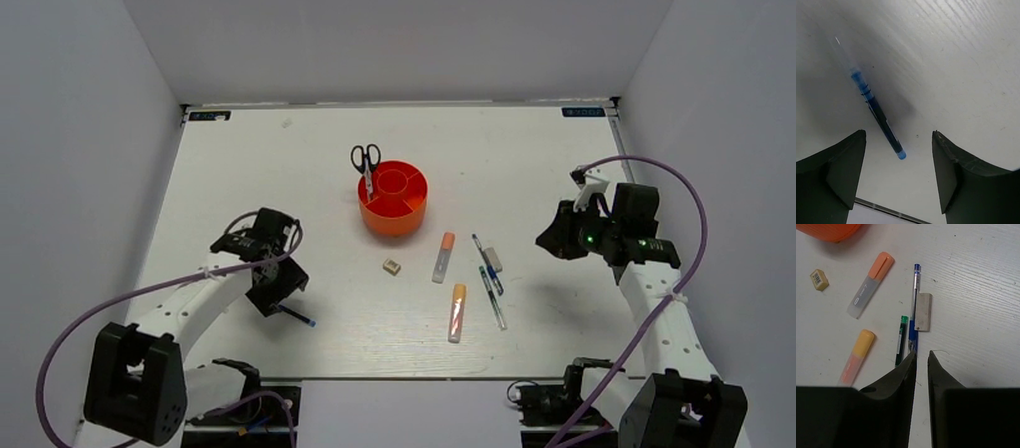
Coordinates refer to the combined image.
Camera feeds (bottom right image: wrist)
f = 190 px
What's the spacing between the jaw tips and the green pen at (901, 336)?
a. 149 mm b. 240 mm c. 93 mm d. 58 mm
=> a.
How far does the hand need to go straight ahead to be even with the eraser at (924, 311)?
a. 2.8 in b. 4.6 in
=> b.
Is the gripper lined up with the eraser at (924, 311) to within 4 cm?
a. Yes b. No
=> b.
